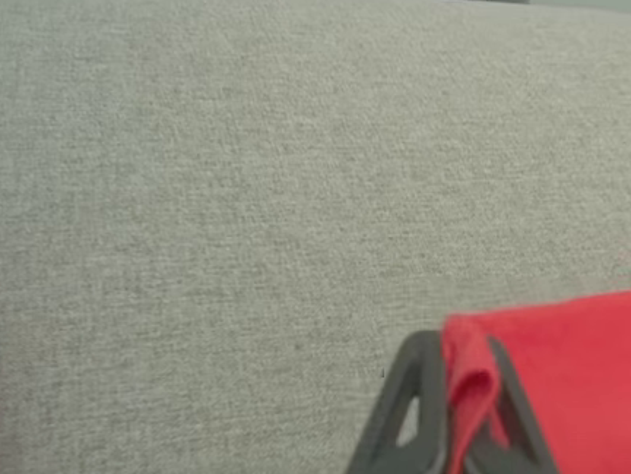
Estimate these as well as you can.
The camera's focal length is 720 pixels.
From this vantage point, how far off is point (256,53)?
around 29.8 cm
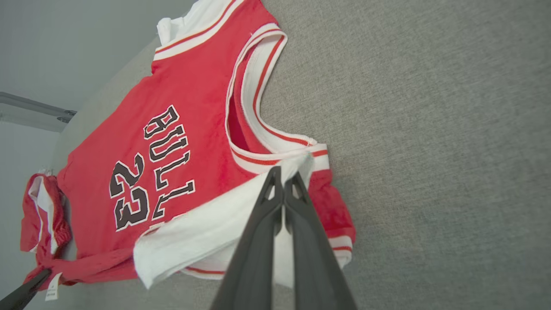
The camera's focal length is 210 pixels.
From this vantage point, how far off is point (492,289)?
around 10.8 cm
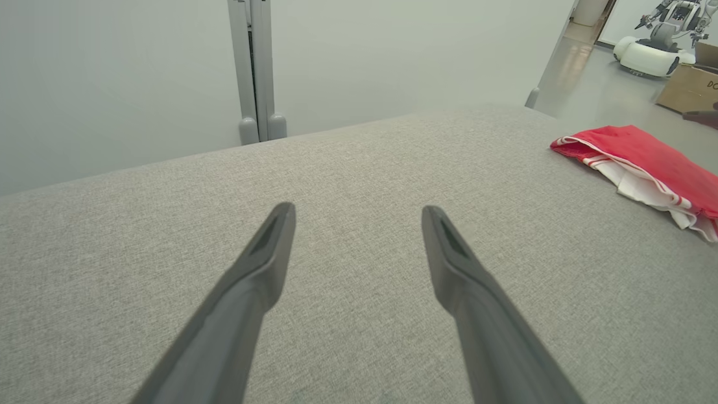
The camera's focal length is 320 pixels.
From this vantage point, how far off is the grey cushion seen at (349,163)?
around 35.1 cm
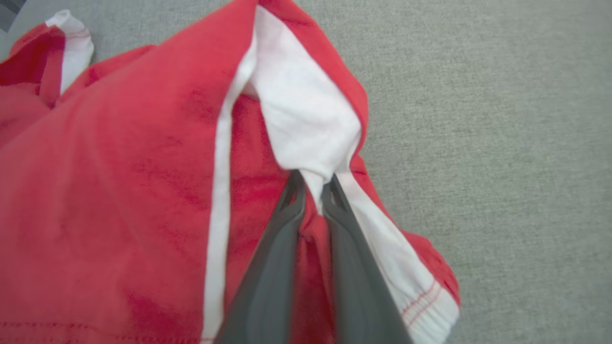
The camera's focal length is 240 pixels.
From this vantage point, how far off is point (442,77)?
around 13.5 cm
